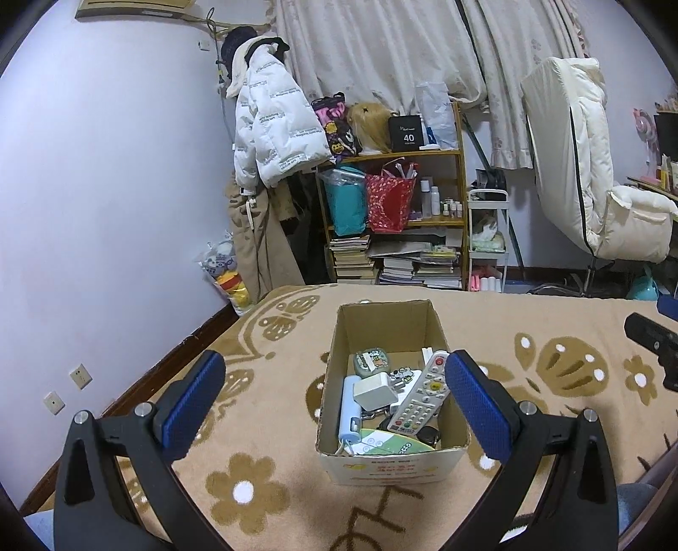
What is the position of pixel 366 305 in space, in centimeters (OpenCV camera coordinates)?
(4.8, 4.5, 40.2)

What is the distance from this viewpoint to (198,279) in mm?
1251

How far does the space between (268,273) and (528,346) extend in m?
1.195

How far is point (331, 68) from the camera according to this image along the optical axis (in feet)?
3.452

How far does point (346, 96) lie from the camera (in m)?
1.110

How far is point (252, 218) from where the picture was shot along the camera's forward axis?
117.9 cm

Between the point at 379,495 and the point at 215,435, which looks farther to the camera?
the point at 215,435

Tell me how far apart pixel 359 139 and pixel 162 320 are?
130.3 centimetres

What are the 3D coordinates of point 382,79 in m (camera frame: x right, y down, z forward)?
(0.235, -0.995, 1.030)

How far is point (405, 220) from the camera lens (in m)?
1.113

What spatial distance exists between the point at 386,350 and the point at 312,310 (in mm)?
238

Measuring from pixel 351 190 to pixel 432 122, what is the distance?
494 millimetres

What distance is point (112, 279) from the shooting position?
824mm

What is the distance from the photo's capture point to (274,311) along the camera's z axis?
65.3cm

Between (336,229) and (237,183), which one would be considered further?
(336,229)

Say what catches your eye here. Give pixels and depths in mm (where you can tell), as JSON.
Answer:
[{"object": "small green round case", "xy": [372, 361], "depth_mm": 392}, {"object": "tan flower-patterned blanket", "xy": [271, 479], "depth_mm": 252}, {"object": "cream chair", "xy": [593, 178]}, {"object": "white charger plug", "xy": [375, 392], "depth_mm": 309}, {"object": "white cart", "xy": [487, 242], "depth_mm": 1056}, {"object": "open cardboard box", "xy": [449, 456], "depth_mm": 183}]

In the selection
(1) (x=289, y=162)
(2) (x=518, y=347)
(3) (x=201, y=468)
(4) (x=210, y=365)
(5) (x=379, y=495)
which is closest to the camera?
(4) (x=210, y=365)

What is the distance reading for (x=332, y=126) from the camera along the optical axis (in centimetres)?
103.3
